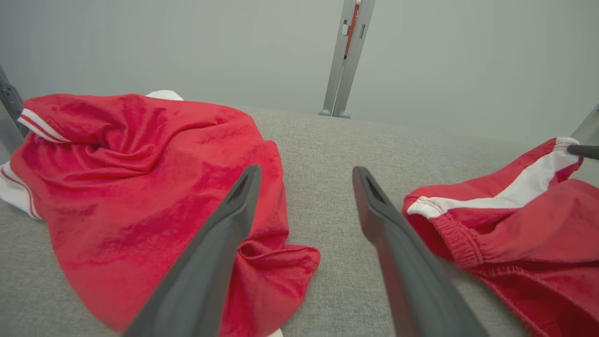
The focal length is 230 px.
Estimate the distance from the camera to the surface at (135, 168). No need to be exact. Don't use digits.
Twenty-two centimetres.
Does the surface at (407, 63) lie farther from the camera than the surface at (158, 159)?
Yes.
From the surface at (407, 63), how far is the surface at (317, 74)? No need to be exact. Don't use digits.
Twenty-seven centimetres.
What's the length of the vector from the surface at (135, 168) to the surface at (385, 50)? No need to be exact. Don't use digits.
Sixty-nine centimetres.
